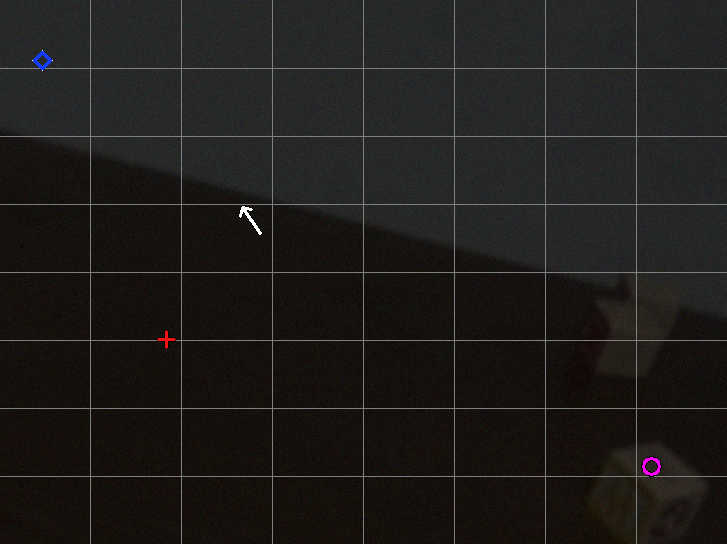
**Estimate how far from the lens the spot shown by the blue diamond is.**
61.2 cm

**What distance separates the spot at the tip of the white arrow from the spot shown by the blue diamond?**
16.1 cm

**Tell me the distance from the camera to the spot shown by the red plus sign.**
45.7 cm

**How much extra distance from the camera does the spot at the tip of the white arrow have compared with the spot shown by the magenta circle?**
21.1 cm

